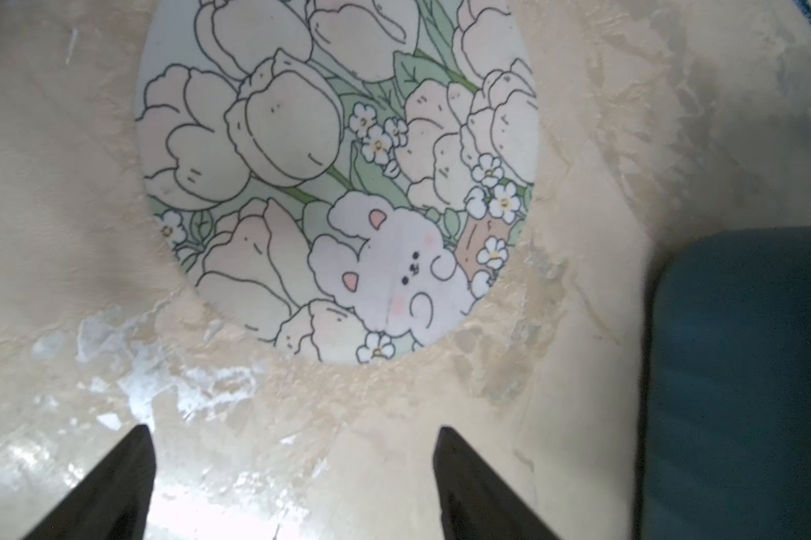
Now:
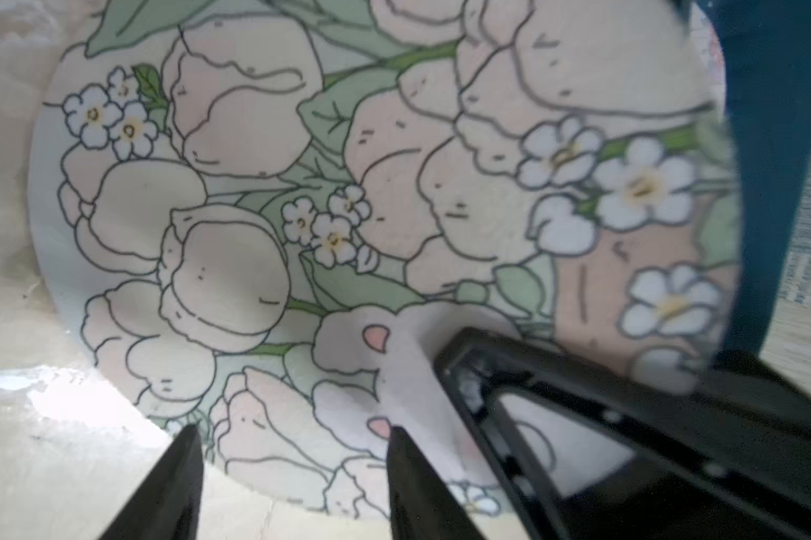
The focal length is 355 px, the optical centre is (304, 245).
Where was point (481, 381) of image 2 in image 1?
moved
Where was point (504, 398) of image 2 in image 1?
moved
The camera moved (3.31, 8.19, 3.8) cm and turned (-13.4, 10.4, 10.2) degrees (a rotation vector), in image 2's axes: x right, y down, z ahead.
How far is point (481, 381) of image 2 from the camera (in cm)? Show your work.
Same point in image 1: it moved, so can't triangulate
Depth by eye ≈ 9.0 cm
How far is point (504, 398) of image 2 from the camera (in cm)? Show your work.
Same point in image 1: it moved, so can't triangulate
Depth by eye ≈ 8.9 cm
